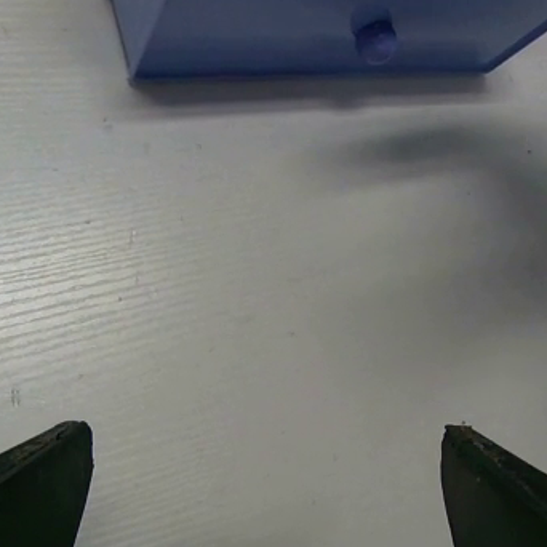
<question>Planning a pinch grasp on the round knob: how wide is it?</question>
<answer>about 1.9 centimetres</answer>
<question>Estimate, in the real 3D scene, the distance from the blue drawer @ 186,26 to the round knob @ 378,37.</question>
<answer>about 9.2 centimetres</answer>
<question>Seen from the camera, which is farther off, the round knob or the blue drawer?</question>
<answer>the round knob</answer>
